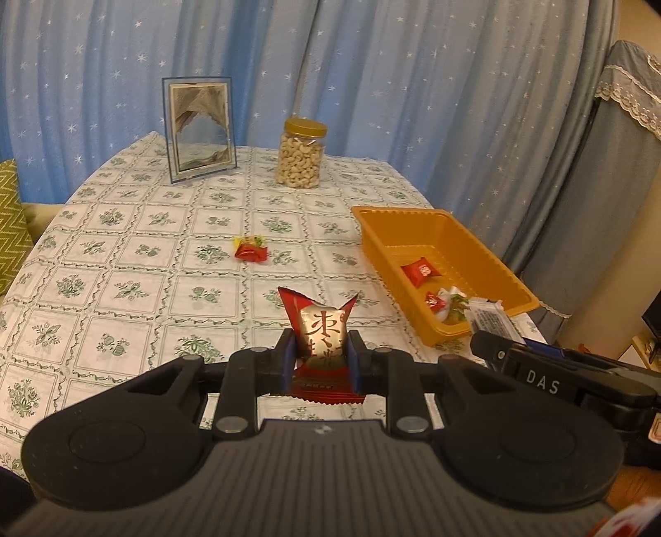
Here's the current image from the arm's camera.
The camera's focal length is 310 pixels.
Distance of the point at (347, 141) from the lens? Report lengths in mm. 945 mm
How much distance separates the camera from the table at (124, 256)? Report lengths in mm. 382 mm
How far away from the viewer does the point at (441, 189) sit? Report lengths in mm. 1106 mm
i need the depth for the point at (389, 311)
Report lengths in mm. 405 mm
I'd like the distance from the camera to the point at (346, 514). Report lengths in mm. 37 mm
